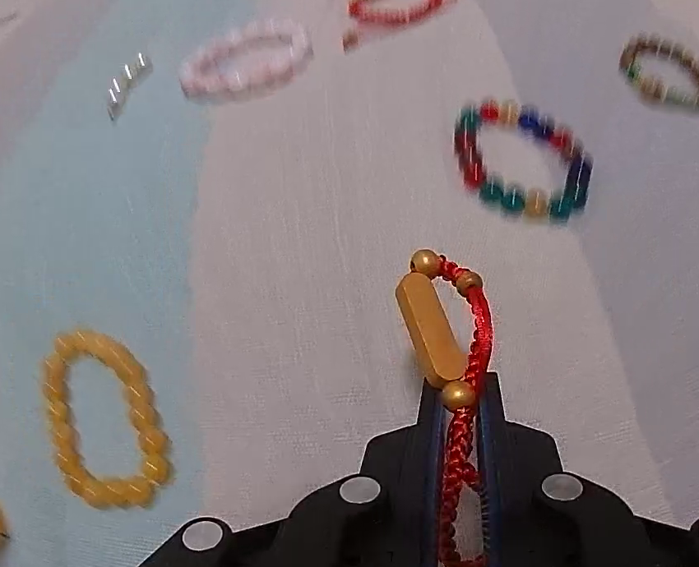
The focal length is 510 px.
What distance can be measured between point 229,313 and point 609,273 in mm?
142

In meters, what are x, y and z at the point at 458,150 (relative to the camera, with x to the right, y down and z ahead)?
(0.046, -0.057, 0.209)

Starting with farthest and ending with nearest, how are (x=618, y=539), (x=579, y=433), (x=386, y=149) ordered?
1. (x=386, y=149)
2. (x=579, y=433)
3. (x=618, y=539)

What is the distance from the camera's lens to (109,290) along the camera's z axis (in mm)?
196

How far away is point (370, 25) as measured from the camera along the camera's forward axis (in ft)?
0.89

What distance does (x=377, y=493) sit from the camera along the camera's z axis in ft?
0.25

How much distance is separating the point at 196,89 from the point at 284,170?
87 millimetres

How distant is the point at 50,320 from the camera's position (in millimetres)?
193

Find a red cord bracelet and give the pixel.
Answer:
(463, 450)

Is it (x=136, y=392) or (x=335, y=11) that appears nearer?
(x=136, y=392)

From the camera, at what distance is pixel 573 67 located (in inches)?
9.27

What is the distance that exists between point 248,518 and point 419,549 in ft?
0.32

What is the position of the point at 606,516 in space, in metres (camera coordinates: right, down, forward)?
(0.036, 0.035, 0.062)

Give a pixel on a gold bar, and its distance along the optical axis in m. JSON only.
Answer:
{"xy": [430, 339], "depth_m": 0.114}

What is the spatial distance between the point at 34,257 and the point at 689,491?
28.8cm

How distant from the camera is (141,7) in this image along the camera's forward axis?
0.35 m

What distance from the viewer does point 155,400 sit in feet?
0.56

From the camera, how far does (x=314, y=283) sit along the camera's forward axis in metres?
0.18
